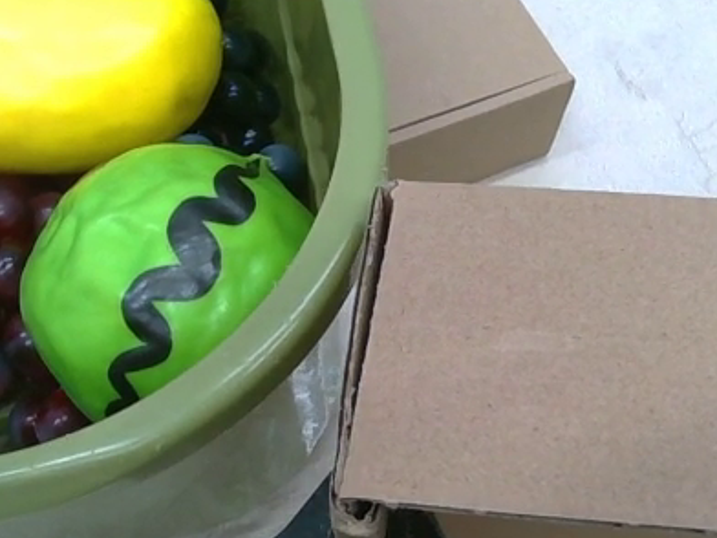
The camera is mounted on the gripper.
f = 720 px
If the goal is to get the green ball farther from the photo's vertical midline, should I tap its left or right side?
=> right
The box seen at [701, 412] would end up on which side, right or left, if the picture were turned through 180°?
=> left
